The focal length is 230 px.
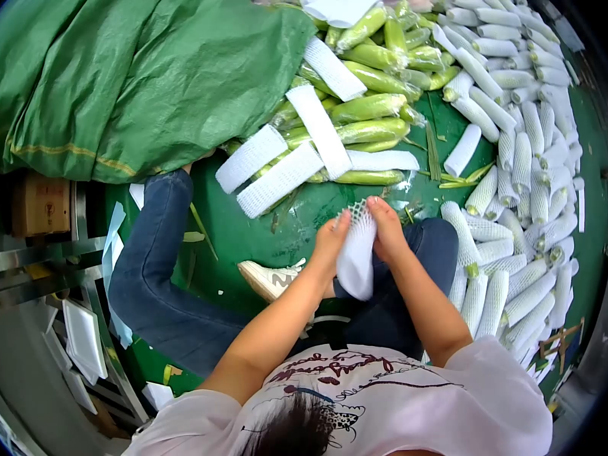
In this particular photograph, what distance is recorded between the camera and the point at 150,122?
0.359 m

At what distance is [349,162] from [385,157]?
0.130 m

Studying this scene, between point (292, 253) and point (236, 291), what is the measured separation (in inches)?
8.20

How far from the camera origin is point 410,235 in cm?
52.9

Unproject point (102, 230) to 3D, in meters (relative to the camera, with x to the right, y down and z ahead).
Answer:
(-0.762, 0.013, 0.642)

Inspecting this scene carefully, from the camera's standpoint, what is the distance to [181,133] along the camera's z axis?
1.318ft

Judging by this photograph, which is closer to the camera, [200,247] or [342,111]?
[342,111]

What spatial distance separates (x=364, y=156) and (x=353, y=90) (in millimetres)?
176

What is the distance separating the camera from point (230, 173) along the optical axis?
540mm

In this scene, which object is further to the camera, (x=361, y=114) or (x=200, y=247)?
(x=200, y=247)

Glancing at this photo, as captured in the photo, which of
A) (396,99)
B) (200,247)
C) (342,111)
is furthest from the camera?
(200,247)

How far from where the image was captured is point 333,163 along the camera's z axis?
1.620ft

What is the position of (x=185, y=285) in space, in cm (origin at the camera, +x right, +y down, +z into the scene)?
(-38.0, 19.0, 67.4)

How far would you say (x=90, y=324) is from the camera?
0.504 metres

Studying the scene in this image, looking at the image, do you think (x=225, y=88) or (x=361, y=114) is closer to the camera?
(x=225, y=88)

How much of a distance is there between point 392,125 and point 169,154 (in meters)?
0.541

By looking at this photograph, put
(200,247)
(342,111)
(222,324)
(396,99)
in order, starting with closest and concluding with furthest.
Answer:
(222,324) → (396,99) → (342,111) → (200,247)

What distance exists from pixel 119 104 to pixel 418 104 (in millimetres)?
823

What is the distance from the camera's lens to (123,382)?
0.584 m

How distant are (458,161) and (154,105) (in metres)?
0.806

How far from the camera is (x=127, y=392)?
0.584 meters

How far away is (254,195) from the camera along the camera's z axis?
1.740 feet

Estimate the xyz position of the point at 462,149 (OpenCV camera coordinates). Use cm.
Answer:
(50.8, -24.3, 58.4)
